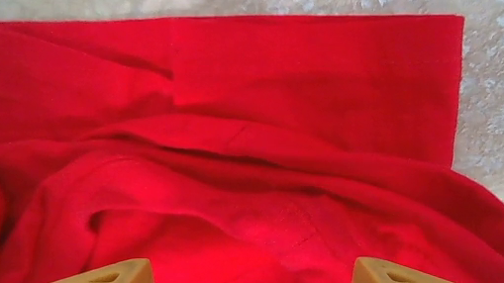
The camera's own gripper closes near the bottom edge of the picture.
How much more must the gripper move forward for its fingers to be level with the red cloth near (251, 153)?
It's 5.3 cm.

